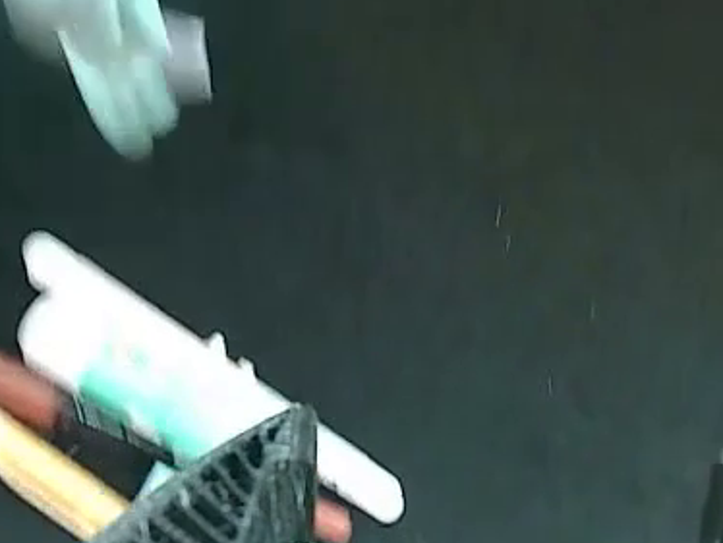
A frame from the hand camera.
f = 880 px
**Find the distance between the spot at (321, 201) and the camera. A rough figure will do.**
Somewhere near 299 mm.

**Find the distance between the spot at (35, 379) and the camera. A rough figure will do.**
Somewhere near 273 mm.

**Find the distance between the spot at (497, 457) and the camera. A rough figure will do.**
Somewhere near 291 mm.

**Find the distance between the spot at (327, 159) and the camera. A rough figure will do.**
Somewhere near 302 mm.

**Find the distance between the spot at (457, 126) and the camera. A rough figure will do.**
Somewhere near 310 mm.

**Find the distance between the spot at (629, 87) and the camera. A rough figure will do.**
Somewhere near 321 mm.

